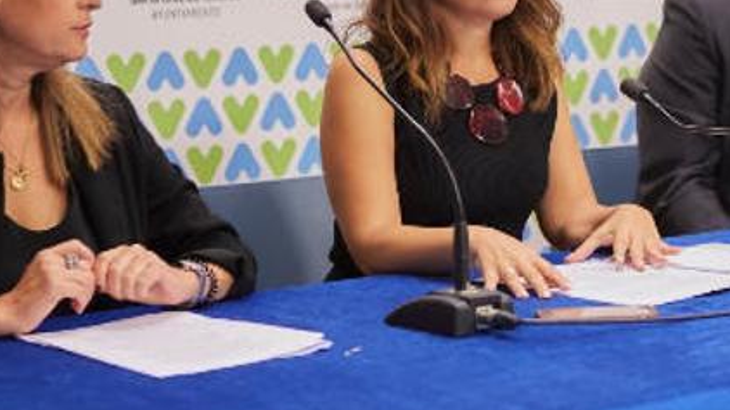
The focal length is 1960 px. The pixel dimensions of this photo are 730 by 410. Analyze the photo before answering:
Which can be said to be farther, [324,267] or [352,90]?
[324,267]

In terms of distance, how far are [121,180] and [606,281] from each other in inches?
29.7

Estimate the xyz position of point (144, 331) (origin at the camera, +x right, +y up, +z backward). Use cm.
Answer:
(-28, -16, -251)

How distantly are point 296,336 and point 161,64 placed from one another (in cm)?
214

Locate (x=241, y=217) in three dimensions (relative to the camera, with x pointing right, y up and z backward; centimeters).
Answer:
(-24, -2, -384)

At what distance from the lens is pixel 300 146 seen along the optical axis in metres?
4.70

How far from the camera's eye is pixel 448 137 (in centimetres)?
330

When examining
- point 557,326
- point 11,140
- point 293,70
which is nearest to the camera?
point 557,326

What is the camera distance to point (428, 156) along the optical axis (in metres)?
3.30

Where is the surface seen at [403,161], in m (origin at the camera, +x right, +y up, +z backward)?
(0.07, 0.07, -3.30)

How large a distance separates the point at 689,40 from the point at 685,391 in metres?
1.95

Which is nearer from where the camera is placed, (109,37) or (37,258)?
(37,258)

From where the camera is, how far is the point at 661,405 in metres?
1.98

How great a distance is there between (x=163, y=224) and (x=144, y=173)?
8cm

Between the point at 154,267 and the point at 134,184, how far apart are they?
40 cm

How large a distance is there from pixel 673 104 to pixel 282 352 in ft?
5.82

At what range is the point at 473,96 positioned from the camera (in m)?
3.32

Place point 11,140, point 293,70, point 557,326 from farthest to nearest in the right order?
point 293,70
point 11,140
point 557,326

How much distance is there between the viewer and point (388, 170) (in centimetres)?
316

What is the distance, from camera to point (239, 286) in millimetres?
2782

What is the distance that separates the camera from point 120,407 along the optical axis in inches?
81.3

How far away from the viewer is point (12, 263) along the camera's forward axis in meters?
2.84
